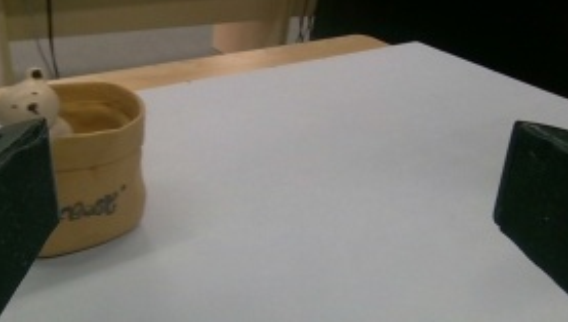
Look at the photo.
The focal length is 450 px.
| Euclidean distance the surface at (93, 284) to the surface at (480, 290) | 224 millimetres |
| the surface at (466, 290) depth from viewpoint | 282 millimetres |
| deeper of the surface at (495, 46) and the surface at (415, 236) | The surface at (495, 46) |
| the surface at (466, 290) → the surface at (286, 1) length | 1883 millimetres |
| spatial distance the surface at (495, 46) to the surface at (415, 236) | 1022 millimetres |
